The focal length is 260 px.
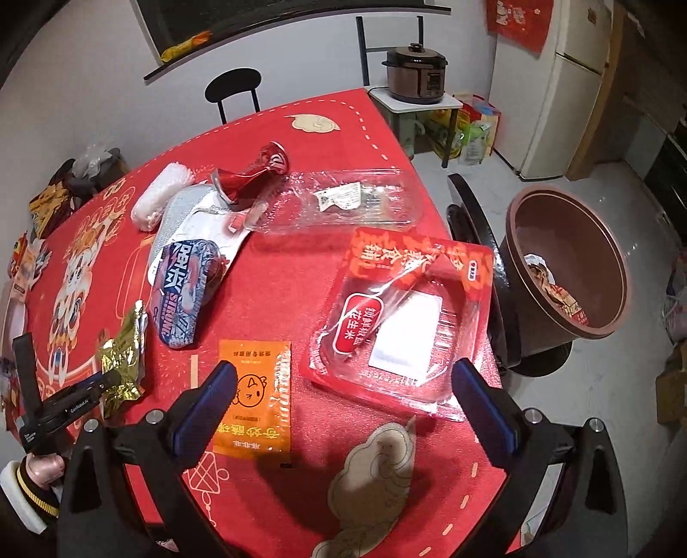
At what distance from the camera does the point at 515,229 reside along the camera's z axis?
28.7 cm

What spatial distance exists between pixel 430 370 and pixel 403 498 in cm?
11.5

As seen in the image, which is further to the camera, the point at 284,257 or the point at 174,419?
the point at 284,257

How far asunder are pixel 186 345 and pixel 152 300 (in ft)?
0.242

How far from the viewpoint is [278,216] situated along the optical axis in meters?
0.304

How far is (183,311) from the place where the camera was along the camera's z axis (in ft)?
0.778

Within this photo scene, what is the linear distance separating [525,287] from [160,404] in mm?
445

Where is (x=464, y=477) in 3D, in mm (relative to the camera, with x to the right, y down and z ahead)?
(101, 158, 158)

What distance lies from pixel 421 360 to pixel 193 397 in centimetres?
18.2

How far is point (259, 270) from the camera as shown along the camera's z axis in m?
0.280

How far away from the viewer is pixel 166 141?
40.29 inches

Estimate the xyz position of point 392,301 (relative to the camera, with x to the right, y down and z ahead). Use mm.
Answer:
(40, 13, 207)

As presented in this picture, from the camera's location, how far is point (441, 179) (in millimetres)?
1289

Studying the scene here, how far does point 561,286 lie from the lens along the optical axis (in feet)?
1.309

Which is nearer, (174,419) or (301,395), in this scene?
(174,419)

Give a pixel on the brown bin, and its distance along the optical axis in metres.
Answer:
(566,266), 0.376 metres

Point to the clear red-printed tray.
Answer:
(403, 317)

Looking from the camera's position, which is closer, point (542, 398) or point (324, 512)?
point (324, 512)

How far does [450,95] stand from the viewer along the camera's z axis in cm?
100.0
